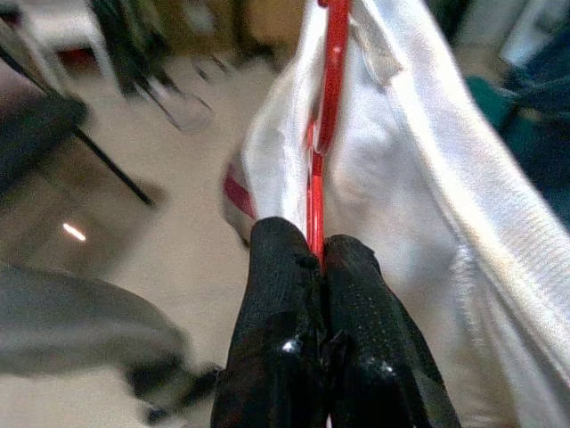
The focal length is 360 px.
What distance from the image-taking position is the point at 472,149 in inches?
3.70

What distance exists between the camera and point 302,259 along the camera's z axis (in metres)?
0.075

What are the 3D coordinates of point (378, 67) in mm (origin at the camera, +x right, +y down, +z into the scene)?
(30, -46, 114)

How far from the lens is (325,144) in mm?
105

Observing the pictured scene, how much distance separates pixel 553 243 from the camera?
8.1 cm

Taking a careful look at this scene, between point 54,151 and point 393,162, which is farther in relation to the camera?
point 54,151

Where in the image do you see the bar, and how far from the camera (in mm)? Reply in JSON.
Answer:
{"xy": [330, 80], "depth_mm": 104}

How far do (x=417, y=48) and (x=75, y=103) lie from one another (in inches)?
36.76

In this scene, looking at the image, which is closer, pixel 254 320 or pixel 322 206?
pixel 254 320

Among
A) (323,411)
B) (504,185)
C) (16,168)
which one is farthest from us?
(16,168)

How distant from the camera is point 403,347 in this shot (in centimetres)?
5.9

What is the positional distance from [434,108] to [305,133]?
4.0 centimetres

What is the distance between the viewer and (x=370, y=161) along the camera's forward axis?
11.9cm

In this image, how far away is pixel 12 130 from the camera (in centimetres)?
80.2

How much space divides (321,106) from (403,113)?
2.6 centimetres

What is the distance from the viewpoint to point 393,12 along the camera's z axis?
11.3cm

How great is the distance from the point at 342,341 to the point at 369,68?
0.089 m

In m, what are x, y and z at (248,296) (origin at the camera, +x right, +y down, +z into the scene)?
(-0.007, 0.016, 0.069)
